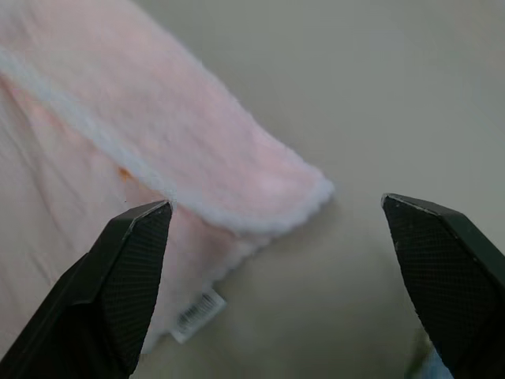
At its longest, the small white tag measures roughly 2.3 cm.
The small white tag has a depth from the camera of 12.2 cm.
